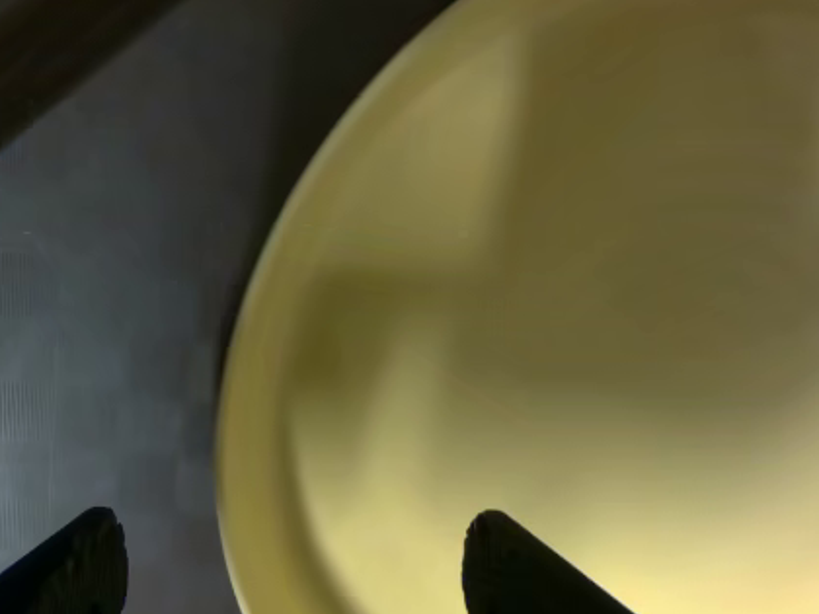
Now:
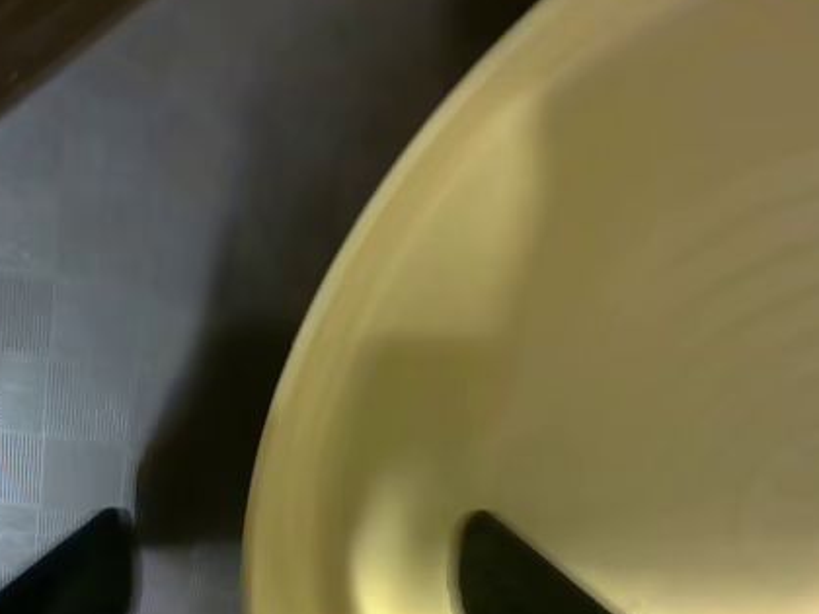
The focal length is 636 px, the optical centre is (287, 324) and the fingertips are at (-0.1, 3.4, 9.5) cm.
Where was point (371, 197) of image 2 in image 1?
[310, 161]
